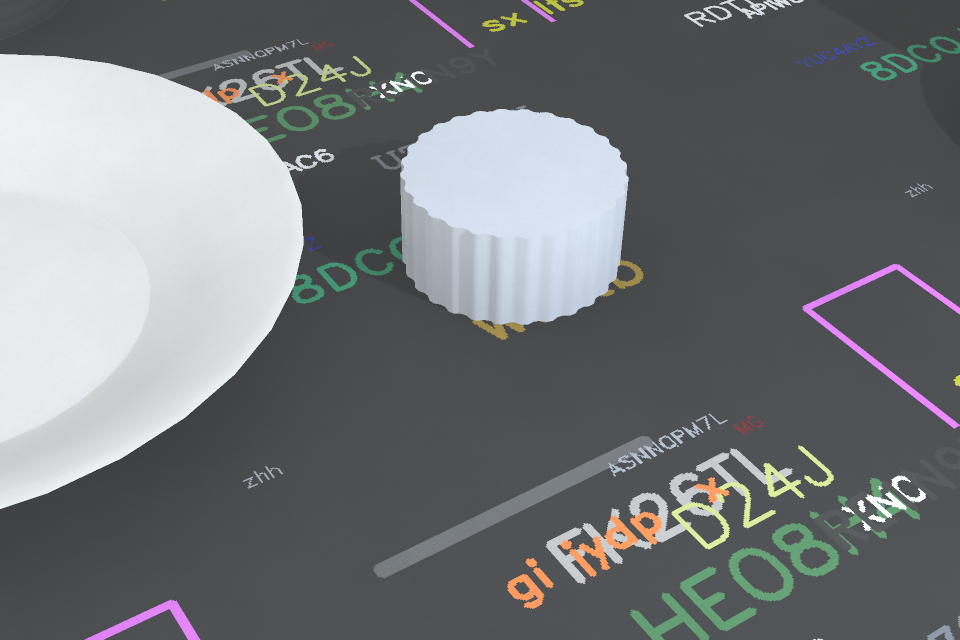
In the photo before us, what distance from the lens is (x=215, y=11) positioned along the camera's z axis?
477 mm

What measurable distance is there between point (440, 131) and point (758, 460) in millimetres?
122

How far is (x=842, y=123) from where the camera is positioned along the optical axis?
0.430 meters

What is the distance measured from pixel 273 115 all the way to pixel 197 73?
0.118ft

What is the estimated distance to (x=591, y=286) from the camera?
357 mm

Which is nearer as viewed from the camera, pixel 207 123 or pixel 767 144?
pixel 207 123

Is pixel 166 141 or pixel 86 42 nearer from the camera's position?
pixel 166 141

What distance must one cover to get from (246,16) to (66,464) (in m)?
0.229

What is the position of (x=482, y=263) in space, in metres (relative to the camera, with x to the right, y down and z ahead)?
(0.001, -0.014, 0.345)

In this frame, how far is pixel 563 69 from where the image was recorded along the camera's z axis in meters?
0.451

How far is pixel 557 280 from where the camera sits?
13.74 inches

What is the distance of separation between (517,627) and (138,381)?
0.107 metres

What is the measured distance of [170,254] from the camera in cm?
36.4

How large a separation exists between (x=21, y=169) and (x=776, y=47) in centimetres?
24.2

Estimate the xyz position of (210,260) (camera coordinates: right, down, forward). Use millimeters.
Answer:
(-68, -15, 355)

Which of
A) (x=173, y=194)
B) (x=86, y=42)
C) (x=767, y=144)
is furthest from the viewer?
(x=86, y=42)

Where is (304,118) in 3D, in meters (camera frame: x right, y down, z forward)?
(-0.053, -0.061, 0.427)

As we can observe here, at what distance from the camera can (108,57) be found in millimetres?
453

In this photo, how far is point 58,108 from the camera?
398 mm

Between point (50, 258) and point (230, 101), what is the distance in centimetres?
9.2

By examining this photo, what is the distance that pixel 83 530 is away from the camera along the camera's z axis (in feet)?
0.990

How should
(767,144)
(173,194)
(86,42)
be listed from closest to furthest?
(173,194) → (767,144) → (86,42)

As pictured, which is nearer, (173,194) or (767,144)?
(173,194)
